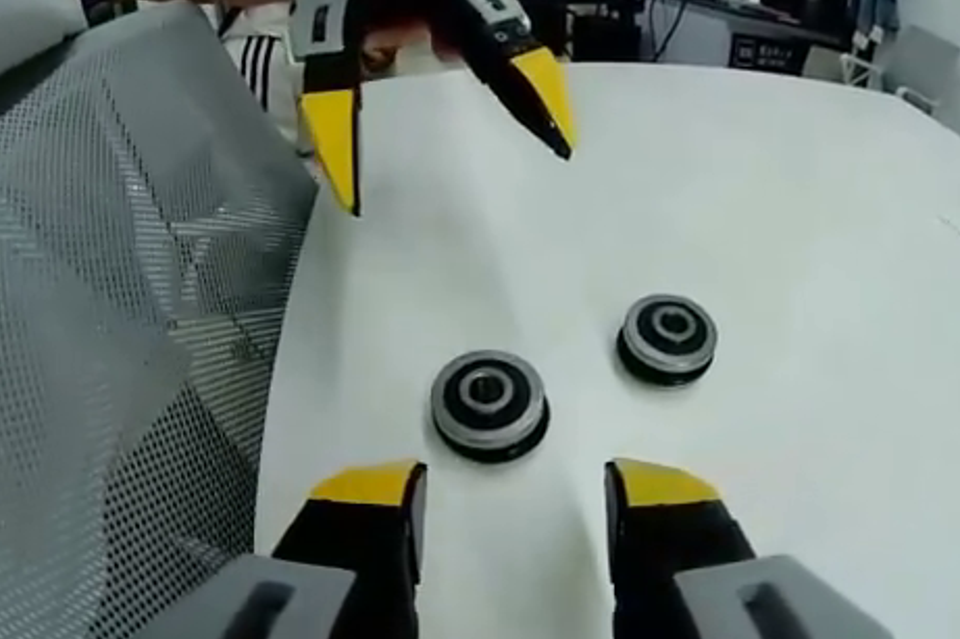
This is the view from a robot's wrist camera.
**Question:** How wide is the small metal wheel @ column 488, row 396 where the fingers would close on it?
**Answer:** 1.6 in

